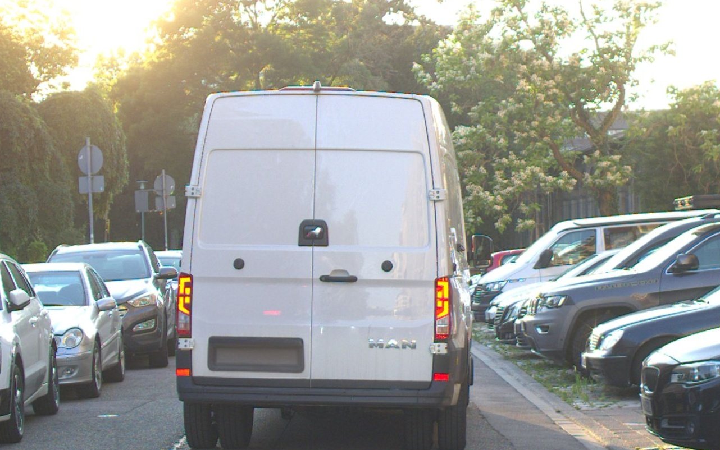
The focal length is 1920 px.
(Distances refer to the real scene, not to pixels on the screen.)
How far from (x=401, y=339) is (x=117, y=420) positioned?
5.00 m

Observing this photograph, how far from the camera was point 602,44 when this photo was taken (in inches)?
2619

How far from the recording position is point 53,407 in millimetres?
17621

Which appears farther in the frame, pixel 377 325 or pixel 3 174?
pixel 3 174

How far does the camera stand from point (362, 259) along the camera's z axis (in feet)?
42.5

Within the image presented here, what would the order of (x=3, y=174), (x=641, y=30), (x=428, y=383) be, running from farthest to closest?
(x=641, y=30), (x=3, y=174), (x=428, y=383)

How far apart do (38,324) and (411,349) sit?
4.23 m

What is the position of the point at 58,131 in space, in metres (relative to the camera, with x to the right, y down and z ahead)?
(-7.41, -2.28, 47.34)

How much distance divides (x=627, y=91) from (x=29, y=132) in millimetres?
24264

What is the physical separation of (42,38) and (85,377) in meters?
60.6

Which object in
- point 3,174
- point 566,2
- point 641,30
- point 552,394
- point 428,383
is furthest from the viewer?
point 566,2

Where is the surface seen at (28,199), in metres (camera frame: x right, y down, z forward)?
(-7.91, -0.60, 45.94)

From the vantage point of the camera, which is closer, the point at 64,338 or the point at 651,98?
the point at 64,338

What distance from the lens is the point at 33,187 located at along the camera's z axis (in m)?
46.2

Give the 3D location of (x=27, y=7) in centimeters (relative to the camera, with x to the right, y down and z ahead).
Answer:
(-1197, -778, 6942)

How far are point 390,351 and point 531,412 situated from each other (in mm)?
5516

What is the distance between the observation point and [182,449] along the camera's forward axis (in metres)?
14.3

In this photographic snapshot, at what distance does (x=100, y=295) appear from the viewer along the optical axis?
20857 mm

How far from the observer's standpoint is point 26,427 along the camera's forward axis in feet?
48.9

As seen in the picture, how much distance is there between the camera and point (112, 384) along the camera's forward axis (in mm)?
19920

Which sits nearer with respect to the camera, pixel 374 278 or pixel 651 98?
pixel 374 278

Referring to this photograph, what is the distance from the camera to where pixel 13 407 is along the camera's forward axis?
48.0 feet

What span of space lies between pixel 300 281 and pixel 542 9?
57307 mm
